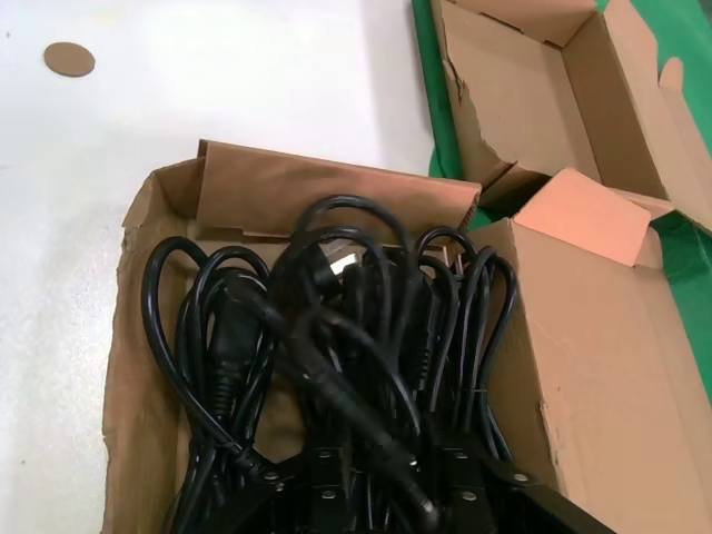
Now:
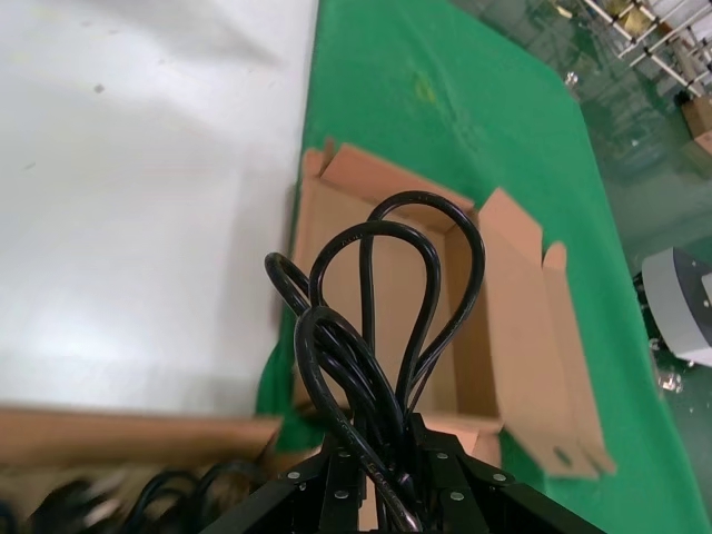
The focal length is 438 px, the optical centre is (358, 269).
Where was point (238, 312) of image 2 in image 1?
[392, 113]
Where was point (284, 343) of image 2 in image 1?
[441, 141]
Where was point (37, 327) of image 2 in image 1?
[219, 120]
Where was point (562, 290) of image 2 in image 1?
[681, 108]
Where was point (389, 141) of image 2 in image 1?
out of view
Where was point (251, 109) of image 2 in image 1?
out of view
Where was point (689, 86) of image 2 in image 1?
out of view
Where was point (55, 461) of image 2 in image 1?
[278, 225]
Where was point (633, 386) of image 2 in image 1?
out of view
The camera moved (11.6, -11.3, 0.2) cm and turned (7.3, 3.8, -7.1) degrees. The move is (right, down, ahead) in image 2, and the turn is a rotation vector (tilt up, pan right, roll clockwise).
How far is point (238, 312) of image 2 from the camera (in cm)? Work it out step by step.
Match in image 1: (392, 113)
Lens distortion: small
With the camera's turn undone = (392, 113) rotated by (-7.3, -3.8, 7.1) degrees = (377, 177)
Disparity in x = 377 − 238 = 139 px
Pixels from centre = 377 − 358 = 19 px
Depth = (focal length × move right − pixels from centre × move ahead) ÷ disparity = (438 × 11.6 − 19 × 0.2) ÷ 139 = (5080.8 − 3.8) ÷ 139 = 5077 ÷ 139 = 36.5 cm
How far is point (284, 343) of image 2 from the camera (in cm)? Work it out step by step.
Match in image 1: (441, 141)
Lens distortion: small
With the camera's turn undone = (441, 141) rotated by (-7.3, -3.8, 7.1) degrees = (421, 210)
Disparity in x = 421 − 284 = 137 px
Pixels from centre = 421 − 358 = 63 px
Depth = (focal length × move right − pixels from centre × move ahead) ÷ disparity = (438 × 11.6 − 63 × 0.2) ÷ 137 = (5080.8 − 12.6) ÷ 137 = 5068.2 ÷ 137 = 37.0 cm
